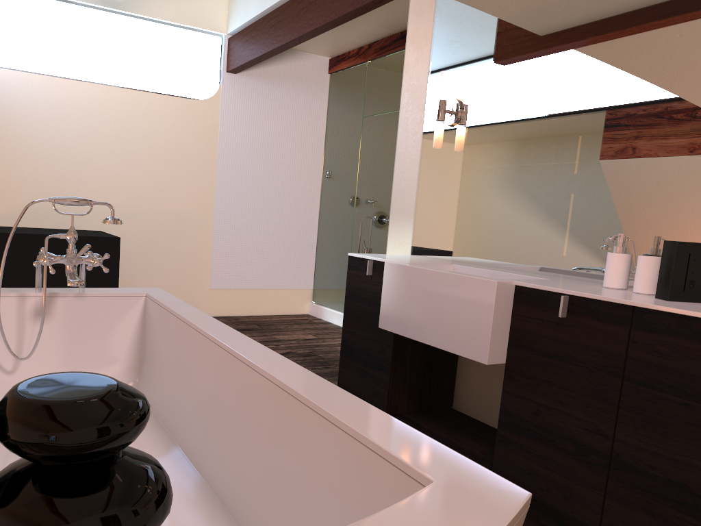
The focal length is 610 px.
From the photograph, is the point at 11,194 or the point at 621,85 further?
the point at 11,194

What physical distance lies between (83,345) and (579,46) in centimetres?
213

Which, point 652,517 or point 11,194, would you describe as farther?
point 11,194

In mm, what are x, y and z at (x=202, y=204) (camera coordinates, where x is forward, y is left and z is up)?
(5438, 1322, 742)

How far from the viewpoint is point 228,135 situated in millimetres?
5475

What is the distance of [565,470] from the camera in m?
1.76

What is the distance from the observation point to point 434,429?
2404 mm

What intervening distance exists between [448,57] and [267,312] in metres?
3.63

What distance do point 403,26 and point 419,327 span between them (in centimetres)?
343

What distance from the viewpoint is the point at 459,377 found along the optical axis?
2698 mm

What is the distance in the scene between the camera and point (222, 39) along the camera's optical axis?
5.38m

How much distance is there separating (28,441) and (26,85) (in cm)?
501

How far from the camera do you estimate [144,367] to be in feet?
7.75

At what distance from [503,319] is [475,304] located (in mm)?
101

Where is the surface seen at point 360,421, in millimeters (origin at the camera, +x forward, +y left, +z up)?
(1081, -18, -239)

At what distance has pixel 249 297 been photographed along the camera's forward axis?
19.0 feet

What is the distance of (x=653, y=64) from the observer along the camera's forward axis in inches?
75.6

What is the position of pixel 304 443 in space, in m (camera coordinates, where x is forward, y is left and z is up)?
(1.20, 0.09, -0.31)

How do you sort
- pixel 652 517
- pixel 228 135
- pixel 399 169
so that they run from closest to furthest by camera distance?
pixel 652 517 < pixel 399 169 < pixel 228 135

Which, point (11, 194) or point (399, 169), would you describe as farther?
point (11, 194)

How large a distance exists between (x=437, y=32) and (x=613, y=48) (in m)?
1.02

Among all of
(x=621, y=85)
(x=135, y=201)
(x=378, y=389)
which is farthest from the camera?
(x=135, y=201)

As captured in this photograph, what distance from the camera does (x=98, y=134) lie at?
4.93 meters
